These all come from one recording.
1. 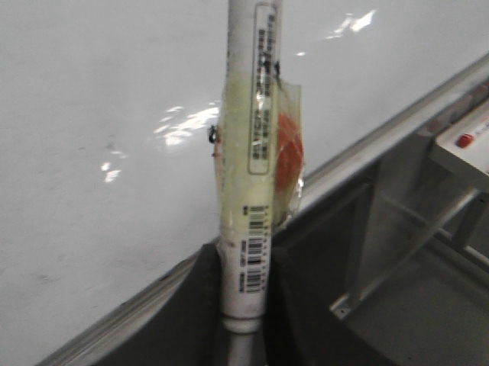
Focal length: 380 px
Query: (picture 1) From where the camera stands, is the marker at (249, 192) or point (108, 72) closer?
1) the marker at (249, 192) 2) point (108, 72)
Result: 1)
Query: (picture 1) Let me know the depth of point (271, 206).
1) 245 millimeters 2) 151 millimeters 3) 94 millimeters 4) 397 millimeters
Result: 3)
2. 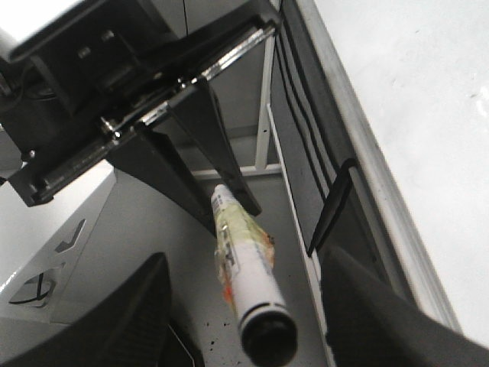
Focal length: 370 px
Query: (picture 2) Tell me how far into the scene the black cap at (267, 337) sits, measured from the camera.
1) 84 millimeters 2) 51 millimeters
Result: 1)
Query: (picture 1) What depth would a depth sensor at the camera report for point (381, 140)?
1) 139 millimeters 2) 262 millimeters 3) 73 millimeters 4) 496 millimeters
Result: 2)
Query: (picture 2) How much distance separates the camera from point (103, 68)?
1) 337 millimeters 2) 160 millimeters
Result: 2)
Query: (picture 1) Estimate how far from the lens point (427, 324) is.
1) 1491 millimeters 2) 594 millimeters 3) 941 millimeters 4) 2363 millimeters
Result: 3)
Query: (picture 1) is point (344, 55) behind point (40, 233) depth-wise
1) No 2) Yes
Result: 2)
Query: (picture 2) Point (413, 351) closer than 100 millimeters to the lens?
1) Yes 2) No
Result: 1)
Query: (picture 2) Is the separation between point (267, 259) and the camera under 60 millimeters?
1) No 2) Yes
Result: 1)
